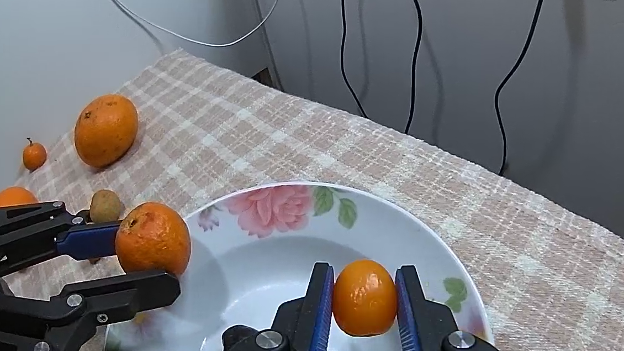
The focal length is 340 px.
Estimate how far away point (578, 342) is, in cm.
13.2
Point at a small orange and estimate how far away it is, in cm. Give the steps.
Position in the image: (364, 298)
Edge pixels: (363, 337), (366, 259)
Size in pixels = √((366 - 363)² + (337 - 259)²) = 78 px
Real size ≈ 2.7 cm
Depth = focal length · real size / size in pixels = 340 · 2.7 / 78 = 11.8 cm
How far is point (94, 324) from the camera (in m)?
0.095
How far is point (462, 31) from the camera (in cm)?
33.0
